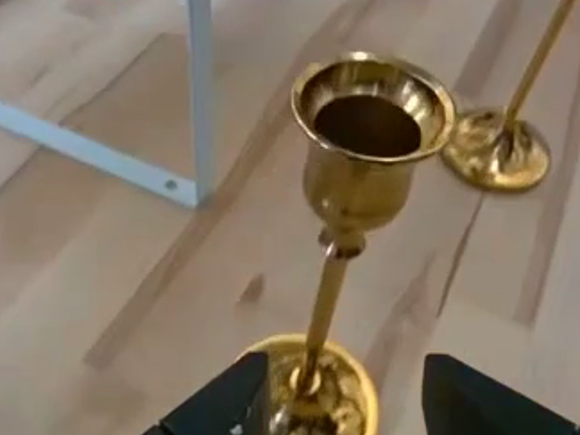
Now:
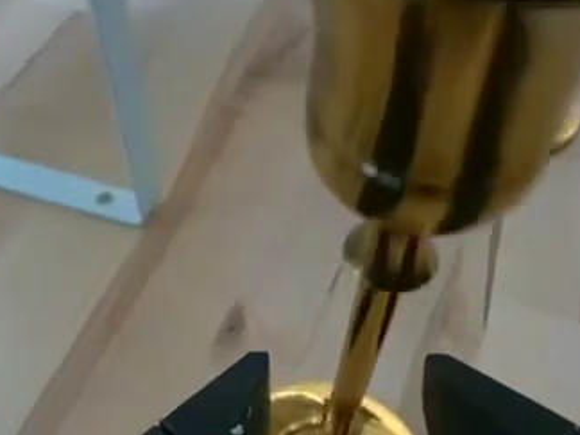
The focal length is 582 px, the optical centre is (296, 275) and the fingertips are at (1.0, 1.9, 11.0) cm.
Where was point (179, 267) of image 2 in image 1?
[220, 244]
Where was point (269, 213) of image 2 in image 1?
[292, 212]
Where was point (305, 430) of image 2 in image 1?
[292, 363]
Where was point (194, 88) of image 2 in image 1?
[249, 105]
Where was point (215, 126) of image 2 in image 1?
[261, 138]
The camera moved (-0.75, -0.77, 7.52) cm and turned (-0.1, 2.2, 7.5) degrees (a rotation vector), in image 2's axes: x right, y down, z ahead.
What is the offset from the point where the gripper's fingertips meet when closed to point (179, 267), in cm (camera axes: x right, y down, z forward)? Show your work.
In image 1: (220, 244)
Lens distortion: small
Corrected for the turn = (220, 244) rotated by (0.1, -2.2, -7.5) degrees = (194, 255)
Disparity in x = 194 - 179 = 15 px
Pixels from centre = 194 - 296 = -102 px
Depth = (focal length · move right - pixels from centre · move ahead) / disparity = (582 · (-0.75) - (-102) · 7.52) / 15 = (-436.5 - (-767.04)) / 15 = 330.54 / 15 = 22.0 cm
Right of the camera = (x - centre x) · depth / focal length = (179 - 296) · 22.0 / 582 = -4.4 cm
Down from the camera = (y - centre y) · depth / focal length = (267 - 275) · 22.0 / 582 = -0.3 cm
Offset = (right, down, depth) - fingertips = (-4.4, -0.3, 22.0) - (1.0, 1.9, 11.0) = (-5.4, -2.2, 11.0) cm
Is that point where the fingertips would close? no
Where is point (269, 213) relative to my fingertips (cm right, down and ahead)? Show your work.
In image 1: (292, 212)
Lens distortion: small
Corrected for the turn = (292, 212) rotated by (0.1, -2.2, -7.5) degrees = (261, 213)
Disparity in x = 261 - 269 = -8 px, too small to triangulate
Depth by eye ≈ 23.2 cm
Right of the camera = (x - centre x) · depth / focal length = (269 - 296) · 23.2 / 582 = -1.1 cm
Down from the camera = (y - centre y) · depth / focal length = (213 - 275) · 23.2 / 582 = -2.5 cm
Offset = (right, down, depth) - fingertips = (-1.1, -2.5, 23.2) - (1.0, 1.9, 11.0) = (-2.1, -4.4, 12.2) cm
Is that point where the fingertips would close? no
